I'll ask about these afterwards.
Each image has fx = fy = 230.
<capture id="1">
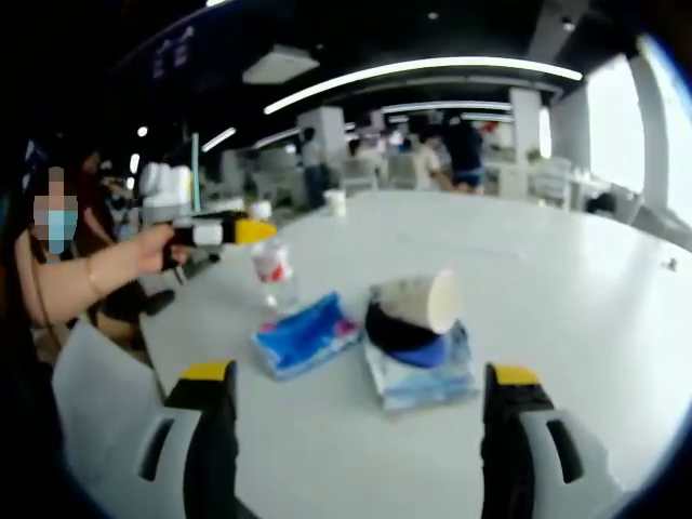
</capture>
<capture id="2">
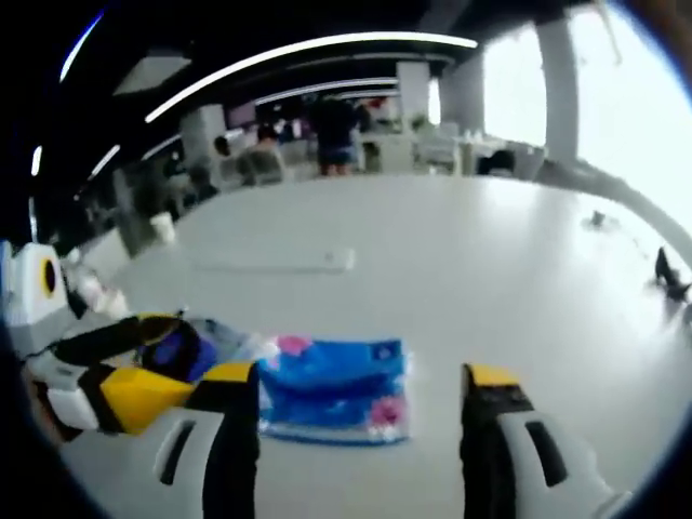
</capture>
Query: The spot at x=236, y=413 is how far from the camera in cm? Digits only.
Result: 6.3
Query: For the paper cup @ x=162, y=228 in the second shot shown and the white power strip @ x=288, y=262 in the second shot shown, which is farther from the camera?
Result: paper cup
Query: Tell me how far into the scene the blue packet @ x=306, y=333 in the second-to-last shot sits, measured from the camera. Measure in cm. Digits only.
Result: 28.5
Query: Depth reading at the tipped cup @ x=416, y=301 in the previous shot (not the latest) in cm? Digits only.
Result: 23.3
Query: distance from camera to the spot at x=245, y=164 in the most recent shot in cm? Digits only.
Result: 223.3
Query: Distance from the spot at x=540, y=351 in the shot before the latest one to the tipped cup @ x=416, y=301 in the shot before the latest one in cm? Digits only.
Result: 18.8
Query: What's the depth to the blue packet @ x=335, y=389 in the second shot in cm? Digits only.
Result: 17.1
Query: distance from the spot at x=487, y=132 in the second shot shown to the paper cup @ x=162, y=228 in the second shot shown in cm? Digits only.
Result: 429.7
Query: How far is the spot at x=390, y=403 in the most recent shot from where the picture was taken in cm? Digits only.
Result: 16.6
